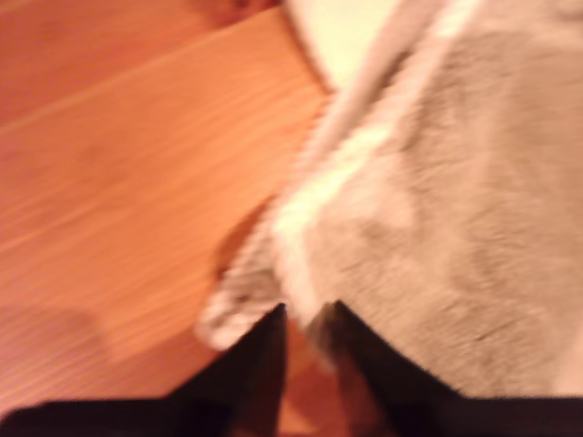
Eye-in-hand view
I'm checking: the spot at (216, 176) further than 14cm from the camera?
Yep.
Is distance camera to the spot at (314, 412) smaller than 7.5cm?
Nope.
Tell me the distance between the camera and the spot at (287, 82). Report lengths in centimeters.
19.7cm.
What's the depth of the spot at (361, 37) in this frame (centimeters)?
20.3cm.
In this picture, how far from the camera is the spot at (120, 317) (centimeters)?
17.6cm.
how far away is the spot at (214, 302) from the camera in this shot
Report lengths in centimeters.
18.1cm.
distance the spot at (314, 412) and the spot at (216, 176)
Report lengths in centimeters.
11.0cm.
